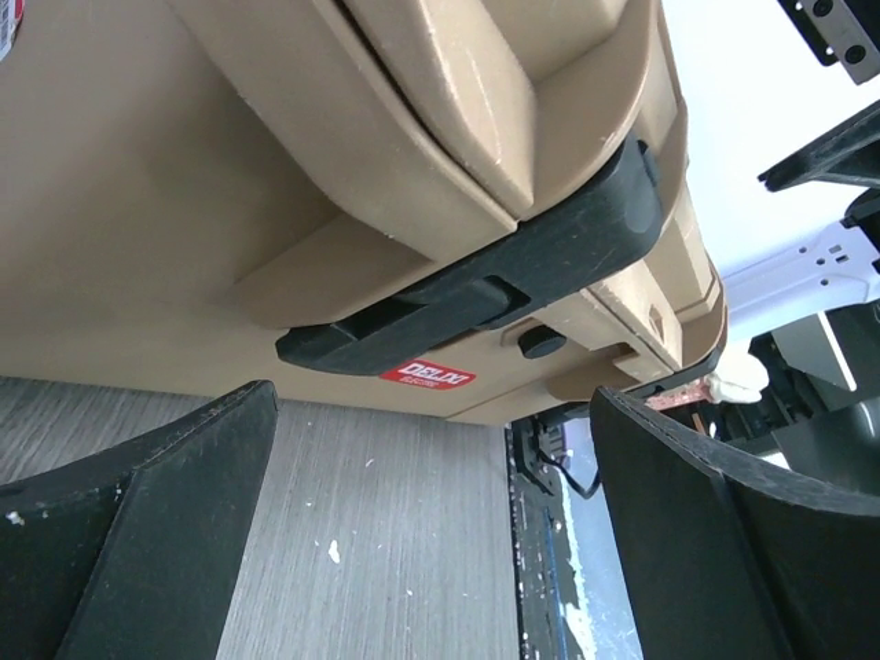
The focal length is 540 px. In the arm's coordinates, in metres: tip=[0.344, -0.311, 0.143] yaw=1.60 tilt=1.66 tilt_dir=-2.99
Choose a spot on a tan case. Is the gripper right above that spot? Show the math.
Tan case: pixel (194, 216)
Spot straight below the gripper: (164, 530)
Offset right in the picture ~ -0.073 m, ignoring height (the point only appears right of the landing spot because of the viewpoint)
Offset up in the picture ~ 0.008 m
Picture right, in the arm's axes = (cos(yaw), sin(yaw)) = (cos(1.60), sin(1.60)) = (-0.029, 1.000)
Picture up, in the arm's axes = (-sin(yaw), cos(yaw)) = (-1.000, -0.029)
Move = offset right * picture right + offset up * picture up = -0.073 * (-0.029, 1.000) + 0.008 * (-1.000, -0.029) = (-0.006, -0.073) m
New position = tip + move = (0.344, -0.311) + (-0.006, -0.073) = (0.338, -0.384) m
Distance to move = sqrt((-0.006)**2 + (-0.073)**2) = 0.073 m
Lined up (within 0.02 m)? 0.073 >= 0.02, so no
